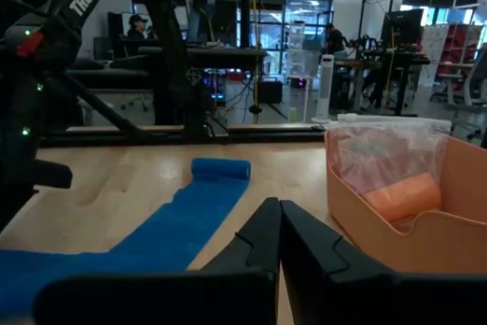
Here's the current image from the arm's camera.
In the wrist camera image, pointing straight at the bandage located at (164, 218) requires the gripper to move down.
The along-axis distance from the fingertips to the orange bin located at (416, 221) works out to 13 centimeters.
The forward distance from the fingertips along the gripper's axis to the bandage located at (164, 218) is 28 centimeters.
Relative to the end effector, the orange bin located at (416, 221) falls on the right.
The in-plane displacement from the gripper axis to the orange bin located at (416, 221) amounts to 13 centimeters right and 9 centimeters down.
